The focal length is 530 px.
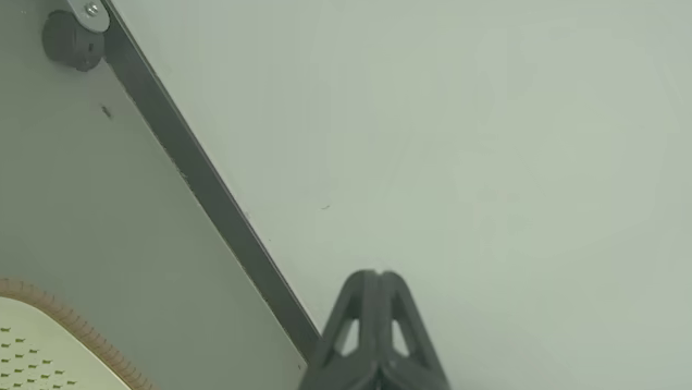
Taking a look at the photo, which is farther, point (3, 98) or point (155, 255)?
point (155, 255)

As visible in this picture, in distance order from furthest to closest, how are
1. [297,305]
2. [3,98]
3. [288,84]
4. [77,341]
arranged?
[297,305], [288,84], [3,98], [77,341]

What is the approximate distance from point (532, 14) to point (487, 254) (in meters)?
0.288

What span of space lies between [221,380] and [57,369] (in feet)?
0.990

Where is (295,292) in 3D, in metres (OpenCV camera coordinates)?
(-0.076, 0.148, 0.791)

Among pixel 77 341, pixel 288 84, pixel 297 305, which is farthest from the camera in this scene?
pixel 297 305

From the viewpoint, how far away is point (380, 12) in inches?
23.56

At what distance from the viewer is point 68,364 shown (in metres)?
0.405

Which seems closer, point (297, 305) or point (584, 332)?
point (584, 332)

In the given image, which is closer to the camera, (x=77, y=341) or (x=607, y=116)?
(x=77, y=341)

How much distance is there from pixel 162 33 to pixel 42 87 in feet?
0.497

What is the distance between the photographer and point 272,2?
2.054ft

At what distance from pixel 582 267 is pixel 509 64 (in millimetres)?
271

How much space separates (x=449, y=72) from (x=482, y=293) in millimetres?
296

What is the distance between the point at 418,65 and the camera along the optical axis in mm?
611

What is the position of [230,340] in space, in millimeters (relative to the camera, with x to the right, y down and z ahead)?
(-160, 202, 719)

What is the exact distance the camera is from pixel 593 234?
631mm

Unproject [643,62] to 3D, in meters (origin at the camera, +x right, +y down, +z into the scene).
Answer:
(0.305, -0.136, 0.545)

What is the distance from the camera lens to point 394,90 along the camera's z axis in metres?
0.629

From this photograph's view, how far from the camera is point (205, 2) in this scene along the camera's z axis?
64.5cm

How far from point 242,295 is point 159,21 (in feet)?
1.234

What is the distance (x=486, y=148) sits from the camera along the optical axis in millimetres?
627

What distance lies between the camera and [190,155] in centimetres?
73.3
